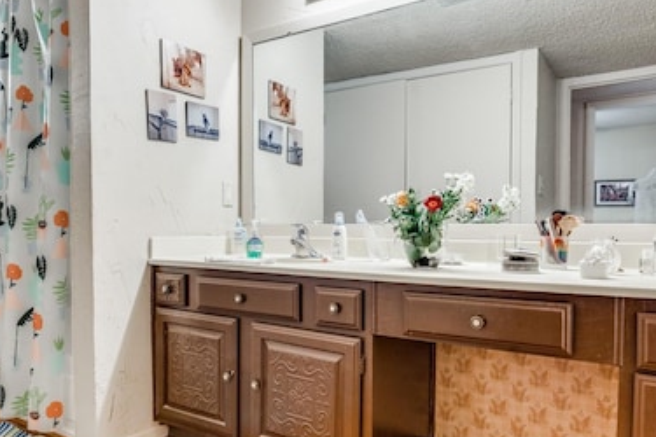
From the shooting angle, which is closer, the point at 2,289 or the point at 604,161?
the point at 604,161

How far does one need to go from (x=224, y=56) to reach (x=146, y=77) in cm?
52

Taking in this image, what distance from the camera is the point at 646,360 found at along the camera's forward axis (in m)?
1.27

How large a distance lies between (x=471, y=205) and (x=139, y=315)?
4.79 feet

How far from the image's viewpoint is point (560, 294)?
1383 mm

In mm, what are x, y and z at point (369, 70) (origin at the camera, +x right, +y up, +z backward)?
(183, 661, -2366)

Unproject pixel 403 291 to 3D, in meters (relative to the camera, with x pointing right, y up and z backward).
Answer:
(0.23, -0.23, -1.61)

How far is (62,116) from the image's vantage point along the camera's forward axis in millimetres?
2125

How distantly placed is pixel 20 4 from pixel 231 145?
1.13 metres

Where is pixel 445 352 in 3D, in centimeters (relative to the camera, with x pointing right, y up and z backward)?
(48, -55, -212)

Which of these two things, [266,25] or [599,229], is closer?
[599,229]

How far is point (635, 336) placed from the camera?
4.23ft

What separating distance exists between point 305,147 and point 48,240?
1.23m

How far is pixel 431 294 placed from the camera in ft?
5.12

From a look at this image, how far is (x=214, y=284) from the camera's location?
6.58ft

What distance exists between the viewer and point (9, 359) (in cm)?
233

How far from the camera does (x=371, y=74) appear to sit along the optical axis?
2.36m

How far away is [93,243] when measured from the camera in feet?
6.50

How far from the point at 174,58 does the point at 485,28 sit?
4.32ft

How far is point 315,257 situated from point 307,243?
0.24 ft

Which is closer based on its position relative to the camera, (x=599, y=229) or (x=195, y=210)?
(x=599, y=229)
